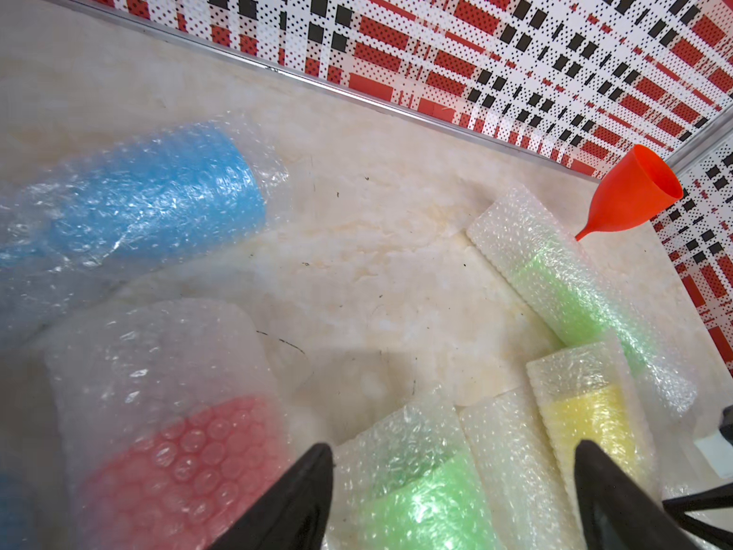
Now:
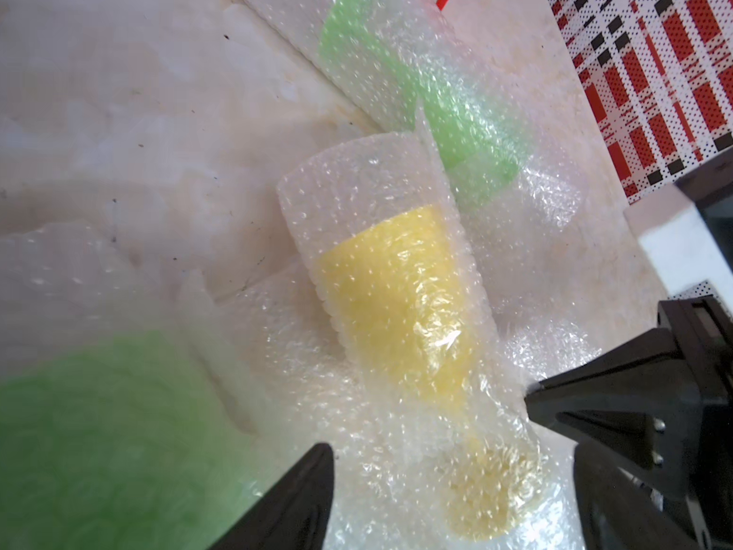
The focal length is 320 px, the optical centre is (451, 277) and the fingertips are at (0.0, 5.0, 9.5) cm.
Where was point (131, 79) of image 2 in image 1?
[426, 292]
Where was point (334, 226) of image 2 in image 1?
[562, 391]
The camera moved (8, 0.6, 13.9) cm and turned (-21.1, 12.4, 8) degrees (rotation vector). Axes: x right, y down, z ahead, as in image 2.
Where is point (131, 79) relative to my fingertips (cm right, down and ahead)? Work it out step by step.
In image 1: (426, 292)
Lens distortion: small
Without the rotation = (426, 292) rotated by (21.1, -12.4, -8) degrees = (344, 177)
Shift in x = 344 - 131 = 213 px
Pixels from centre = 344 - 451 = -107 px
Depth = (focal length * move right - pixels from centre * move ahead) / shift = (320 * 8 - (-107) * 13.9) / 213 = (2560 - (-1487.3)) / 213 = 4047.3 / 213 = 19.0 cm
Right of the camera: about -19.1 cm
Down from the camera: about -11.1 cm
Offset = (right, down, depth) - fingertips = (-19.1, -11.1, 19.0) - (0.0, 5.0, 9.5) = (-19.1, -16.1, 9.5) cm
Would the fingertips close on that exact spot? no
